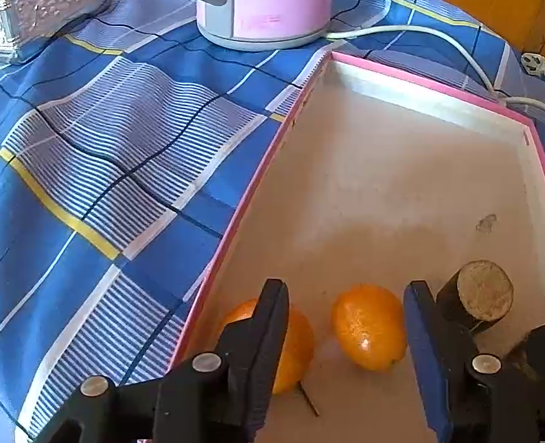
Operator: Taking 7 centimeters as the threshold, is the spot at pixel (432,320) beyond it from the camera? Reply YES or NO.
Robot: YES
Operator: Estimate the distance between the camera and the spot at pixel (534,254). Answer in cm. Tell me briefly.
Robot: Maybe 21.0 centimeters.
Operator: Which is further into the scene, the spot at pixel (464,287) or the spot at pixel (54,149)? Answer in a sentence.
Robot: That would be the spot at pixel (54,149).
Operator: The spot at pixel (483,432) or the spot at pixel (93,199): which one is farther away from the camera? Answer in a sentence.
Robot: The farther one is the spot at pixel (93,199).
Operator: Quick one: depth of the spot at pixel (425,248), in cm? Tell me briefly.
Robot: Estimated at 21.0 centimeters.
